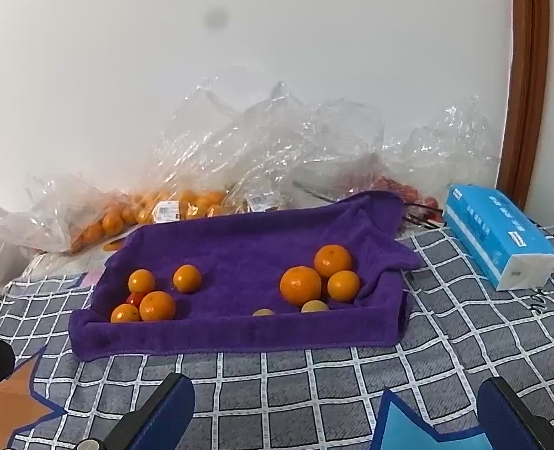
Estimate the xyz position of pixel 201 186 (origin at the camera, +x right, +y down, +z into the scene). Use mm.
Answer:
(-124, -65, 550)

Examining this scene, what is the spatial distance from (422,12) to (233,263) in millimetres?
519

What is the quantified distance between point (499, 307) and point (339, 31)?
0.484 metres

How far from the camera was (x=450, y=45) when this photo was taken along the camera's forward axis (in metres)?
0.497

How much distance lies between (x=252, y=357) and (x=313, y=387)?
70 mm

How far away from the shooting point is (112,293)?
37.3cm

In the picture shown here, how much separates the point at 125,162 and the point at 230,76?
9.90 inches

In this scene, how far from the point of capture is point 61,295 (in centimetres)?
42.7

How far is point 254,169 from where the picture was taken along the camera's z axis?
0.508 meters

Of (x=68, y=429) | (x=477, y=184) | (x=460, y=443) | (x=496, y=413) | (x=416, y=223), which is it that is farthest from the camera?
(x=477, y=184)

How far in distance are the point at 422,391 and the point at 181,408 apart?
22.0cm

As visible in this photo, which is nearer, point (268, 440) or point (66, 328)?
point (268, 440)

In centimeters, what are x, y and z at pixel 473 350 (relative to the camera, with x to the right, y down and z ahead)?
(17.6, 11.0, 25.5)

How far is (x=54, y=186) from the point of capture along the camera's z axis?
44.4 centimetres

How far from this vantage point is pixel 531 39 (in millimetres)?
431

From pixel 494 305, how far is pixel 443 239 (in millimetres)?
123

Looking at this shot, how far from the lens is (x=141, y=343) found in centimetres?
31.3

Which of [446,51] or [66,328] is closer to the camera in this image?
[66,328]

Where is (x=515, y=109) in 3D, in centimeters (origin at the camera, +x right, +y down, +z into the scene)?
(43.9, -24.7, 51.2)

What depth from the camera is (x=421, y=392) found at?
0.234m

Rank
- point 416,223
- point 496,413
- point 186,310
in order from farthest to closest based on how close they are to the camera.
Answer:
point 416,223, point 186,310, point 496,413

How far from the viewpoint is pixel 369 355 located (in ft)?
0.922

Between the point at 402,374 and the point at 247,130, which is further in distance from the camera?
the point at 247,130
